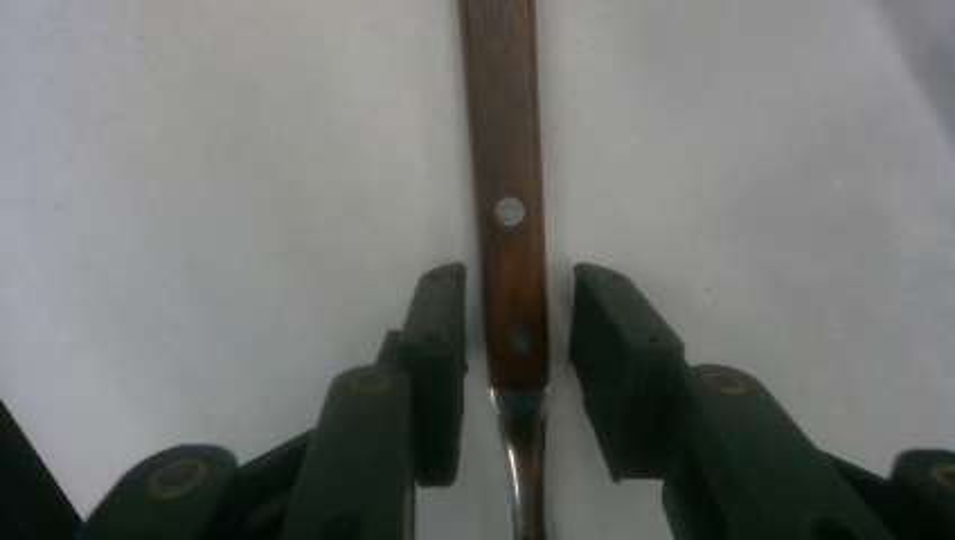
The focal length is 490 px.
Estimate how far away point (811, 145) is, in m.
0.11
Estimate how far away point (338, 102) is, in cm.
11.2
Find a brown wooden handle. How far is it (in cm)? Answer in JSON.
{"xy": [498, 32], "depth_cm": 10.0}
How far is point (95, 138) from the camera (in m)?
0.11
